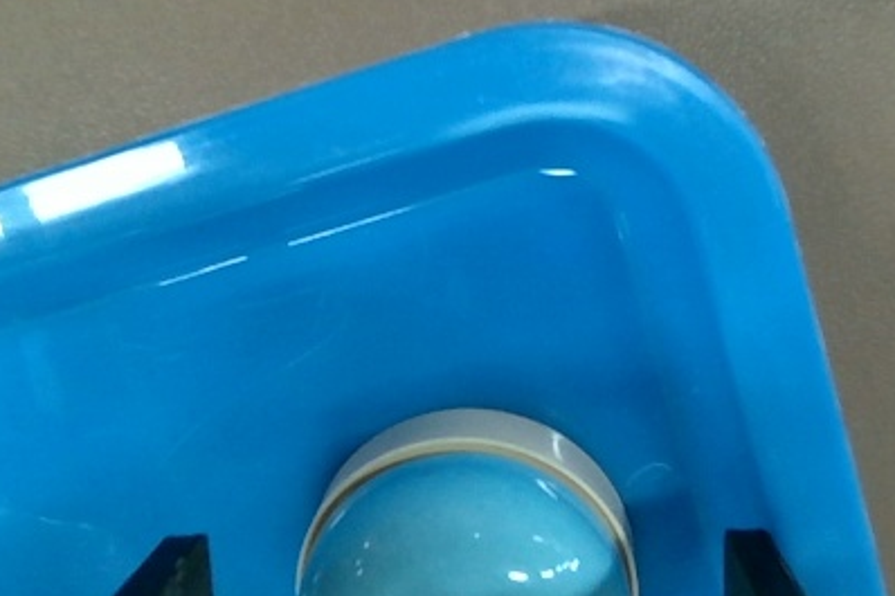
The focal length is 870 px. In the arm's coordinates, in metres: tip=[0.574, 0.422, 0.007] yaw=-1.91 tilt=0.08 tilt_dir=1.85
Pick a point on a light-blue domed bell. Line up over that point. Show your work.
Light-blue domed bell: at (466, 556)
Where the gripper would land: (467, 547)
Gap right in the image ≈ 0.003 m
Gap up in the image ≈ 0.012 m
Image right, in the arm's axes = (cos(yaw), sin(yaw)) = (cos(-1.91), sin(-1.91)) = (-0.333, -0.943)
Image up, in the arm's axes = (-sin(yaw), cos(yaw)) = (0.943, -0.333)
Move = gap right · image right + gap up · image up = 0.003 · (-0.333, -0.943) + 0.012 · (0.943, -0.333) = (0.010, -0.007) m
New position = tip + move = (0.574, 0.422) + (0.010, -0.007) = (0.584, 0.415) m
Length of the move = √(0.010² + (-0.007)²) = 0.012 m
Lined up already (within 0.02 m)? 0.012 < 0.02, so yes
